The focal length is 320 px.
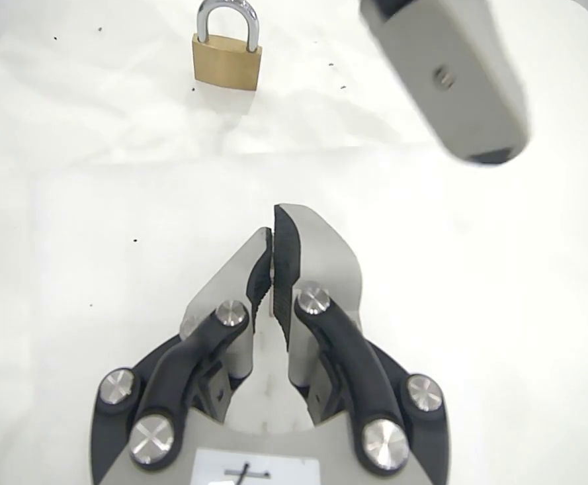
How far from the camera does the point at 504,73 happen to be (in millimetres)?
71

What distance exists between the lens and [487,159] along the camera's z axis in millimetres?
85

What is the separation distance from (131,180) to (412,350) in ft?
0.615

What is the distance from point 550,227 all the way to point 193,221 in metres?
0.251

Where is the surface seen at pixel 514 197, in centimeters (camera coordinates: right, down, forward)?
(16.0, -3.3, 24.5)

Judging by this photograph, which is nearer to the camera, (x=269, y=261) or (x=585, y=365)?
(x=269, y=261)

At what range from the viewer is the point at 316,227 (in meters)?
0.106

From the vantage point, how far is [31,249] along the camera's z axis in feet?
0.496

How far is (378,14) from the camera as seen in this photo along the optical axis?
0.071m

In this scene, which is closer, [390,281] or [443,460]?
[443,460]

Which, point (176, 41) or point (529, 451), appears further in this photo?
point (176, 41)

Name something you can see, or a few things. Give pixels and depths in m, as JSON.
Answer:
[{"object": "brass padlock", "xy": [227, 60], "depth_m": 0.198}, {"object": "white table", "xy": [28, 237], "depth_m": 0.153}]

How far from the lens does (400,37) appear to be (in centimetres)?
7.2

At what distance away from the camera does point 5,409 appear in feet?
0.417

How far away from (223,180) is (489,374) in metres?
0.190

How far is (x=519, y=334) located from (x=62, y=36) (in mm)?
371

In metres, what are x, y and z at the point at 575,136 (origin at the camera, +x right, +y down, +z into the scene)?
(0.246, -0.092, 0.288)

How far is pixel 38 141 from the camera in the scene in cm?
17.1
